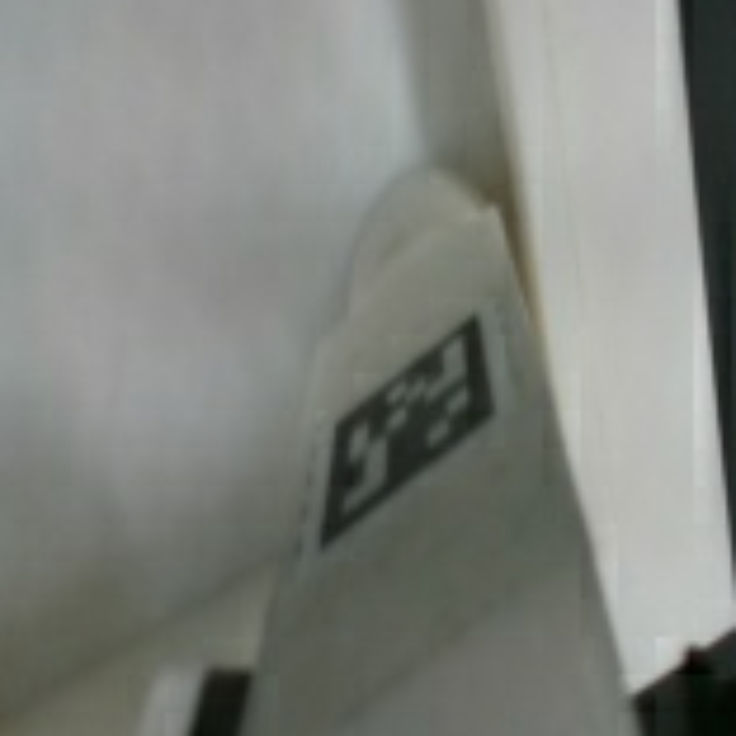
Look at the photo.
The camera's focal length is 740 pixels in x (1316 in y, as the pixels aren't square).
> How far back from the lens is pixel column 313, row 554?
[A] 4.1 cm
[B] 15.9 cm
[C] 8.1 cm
[C]
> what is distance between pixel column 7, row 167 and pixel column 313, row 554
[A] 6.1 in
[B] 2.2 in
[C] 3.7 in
[C]
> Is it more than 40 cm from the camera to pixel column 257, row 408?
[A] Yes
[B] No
[B]
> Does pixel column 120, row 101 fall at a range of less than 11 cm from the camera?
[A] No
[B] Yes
[A]
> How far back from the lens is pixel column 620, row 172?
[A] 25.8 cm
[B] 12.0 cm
[B]
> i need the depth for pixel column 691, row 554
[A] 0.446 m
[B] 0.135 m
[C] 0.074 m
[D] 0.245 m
[B]
